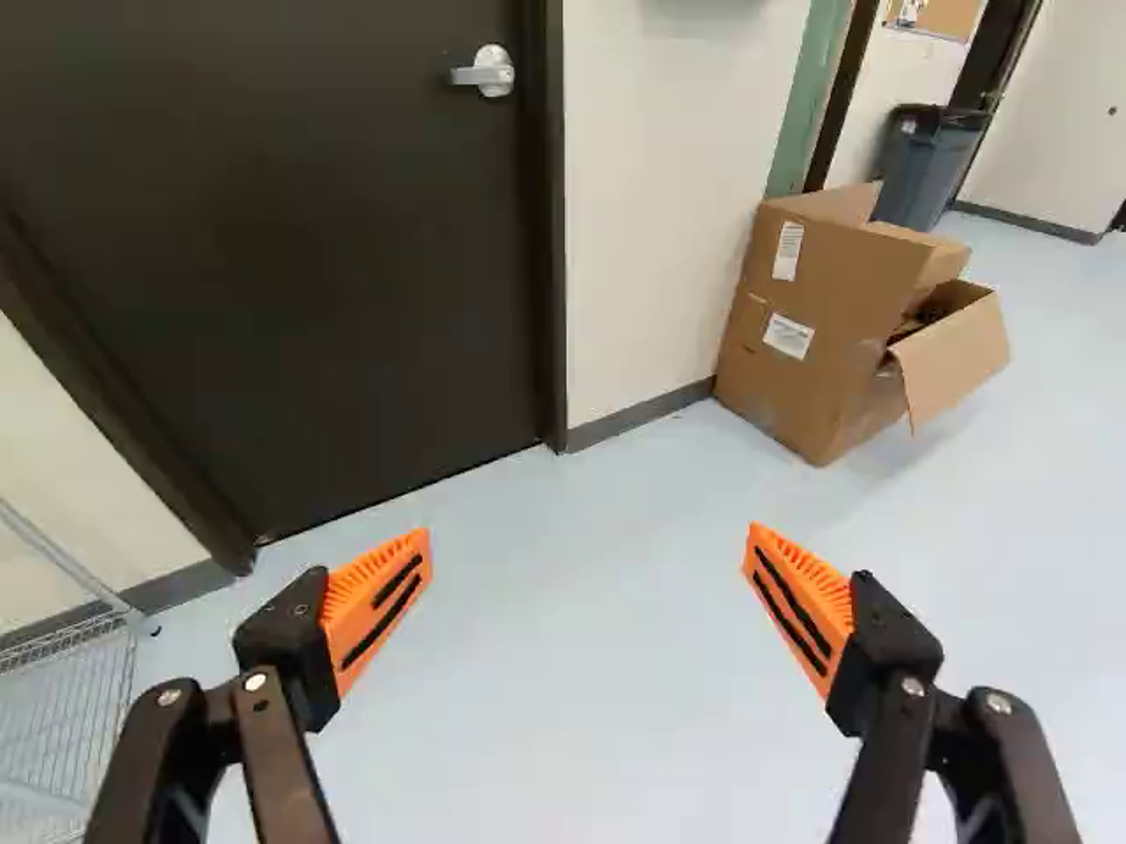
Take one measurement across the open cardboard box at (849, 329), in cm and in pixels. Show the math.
Real span ≈ 72.5 cm
Endpoints: (747, 253), (952, 407)
Apparent span = √((952 − 747)² + (407 − 253)²) = 256 px
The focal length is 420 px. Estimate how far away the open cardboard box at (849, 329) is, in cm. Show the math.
Distance = focal length × real span ÷ apparent span = 420 × 72.5 ÷ 256 = 118.9 cm
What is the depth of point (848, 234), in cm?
102.7
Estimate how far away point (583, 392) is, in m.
1.321
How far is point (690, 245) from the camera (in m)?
1.192
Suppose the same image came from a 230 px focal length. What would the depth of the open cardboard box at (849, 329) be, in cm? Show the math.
Distance = focal length × real span ÷ apparent span = 230 × 72.5 ÷ 256 = 65.1 cm
